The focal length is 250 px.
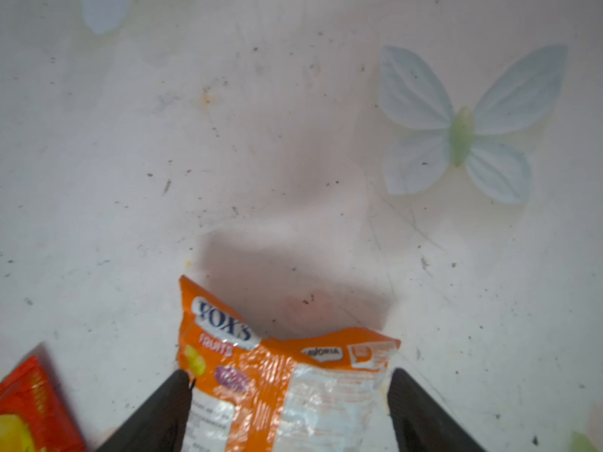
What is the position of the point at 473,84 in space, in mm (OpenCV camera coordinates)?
(101, -77, 160)

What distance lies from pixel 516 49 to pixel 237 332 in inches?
8.47

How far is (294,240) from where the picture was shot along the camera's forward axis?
16.5 centimetres

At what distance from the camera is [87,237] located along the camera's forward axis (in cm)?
17.1

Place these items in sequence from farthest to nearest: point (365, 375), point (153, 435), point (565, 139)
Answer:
point (565, 139) > point (365, 375) > point (153, 435)

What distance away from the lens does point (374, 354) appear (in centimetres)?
13.1

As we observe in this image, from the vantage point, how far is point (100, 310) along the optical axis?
0.17 metres

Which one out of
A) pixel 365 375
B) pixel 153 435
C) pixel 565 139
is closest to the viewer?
pixel 153 435

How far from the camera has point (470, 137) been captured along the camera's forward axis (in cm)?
16.0

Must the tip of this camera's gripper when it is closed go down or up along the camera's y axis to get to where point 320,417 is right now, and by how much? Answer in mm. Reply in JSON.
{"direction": "down", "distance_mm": 34}

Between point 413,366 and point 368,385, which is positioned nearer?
point 368,385

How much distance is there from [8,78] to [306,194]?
22.4cm

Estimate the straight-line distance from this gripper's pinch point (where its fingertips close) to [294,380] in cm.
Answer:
3.3

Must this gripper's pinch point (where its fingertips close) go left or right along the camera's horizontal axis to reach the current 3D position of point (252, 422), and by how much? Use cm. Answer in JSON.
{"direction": "left", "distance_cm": 1.9}

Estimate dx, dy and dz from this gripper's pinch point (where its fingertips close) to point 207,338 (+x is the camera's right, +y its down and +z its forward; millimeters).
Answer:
(-42, -2, 33)

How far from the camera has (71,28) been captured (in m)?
0.17

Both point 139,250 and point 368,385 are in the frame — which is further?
point 139,250

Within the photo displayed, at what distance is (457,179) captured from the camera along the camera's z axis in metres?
0.16

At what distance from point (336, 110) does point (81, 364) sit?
0.799 feet

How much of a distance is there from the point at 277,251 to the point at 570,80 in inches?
7.58

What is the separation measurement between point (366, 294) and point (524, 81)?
0.486 ft

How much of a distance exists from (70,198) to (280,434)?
0.20m

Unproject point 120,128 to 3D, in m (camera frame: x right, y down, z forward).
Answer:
(-0.124, -0.062, 0.169)

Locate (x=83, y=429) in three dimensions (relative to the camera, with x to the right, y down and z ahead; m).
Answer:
(-0.163, 0.142, 0.173)

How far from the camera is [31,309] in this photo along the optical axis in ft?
0.57

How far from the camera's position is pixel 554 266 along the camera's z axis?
0.16 meters
